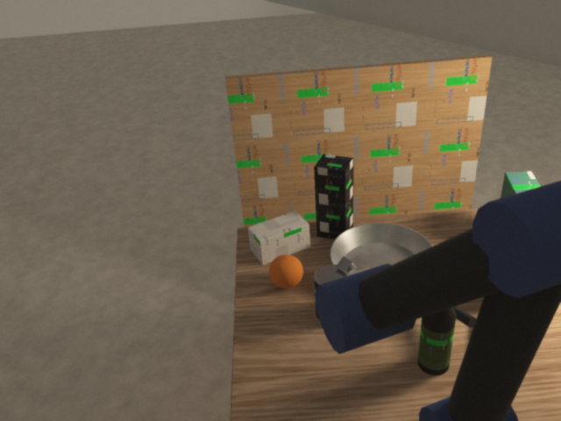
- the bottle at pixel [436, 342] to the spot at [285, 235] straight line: 0.47m.
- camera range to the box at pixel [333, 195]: 1.37m.
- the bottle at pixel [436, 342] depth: 1.02m.
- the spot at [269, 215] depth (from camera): 1.90m.
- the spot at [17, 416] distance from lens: 1.81m.
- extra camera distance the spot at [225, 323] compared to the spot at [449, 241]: 1.47m.
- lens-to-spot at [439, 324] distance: 1.00m.
